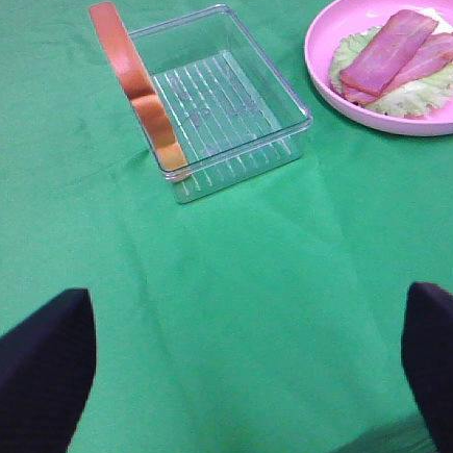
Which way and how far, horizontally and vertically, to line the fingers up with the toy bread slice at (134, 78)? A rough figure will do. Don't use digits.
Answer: three inches to the left; one inch up
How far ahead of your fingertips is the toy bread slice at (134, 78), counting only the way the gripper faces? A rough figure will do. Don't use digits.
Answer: eleven inches
